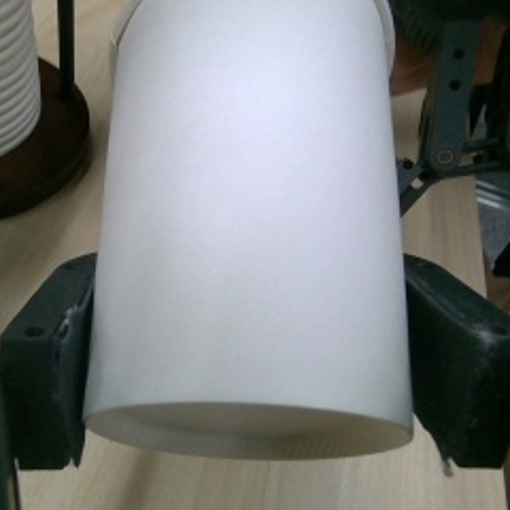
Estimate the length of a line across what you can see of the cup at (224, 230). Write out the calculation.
Real size ≈ 5.1 cm
Edge pixels: (100, 230), (400, 230)
Size in the image = 400 - 100 = 300 px
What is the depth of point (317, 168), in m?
0.069
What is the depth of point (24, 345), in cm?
6.6
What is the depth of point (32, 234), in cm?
18.6
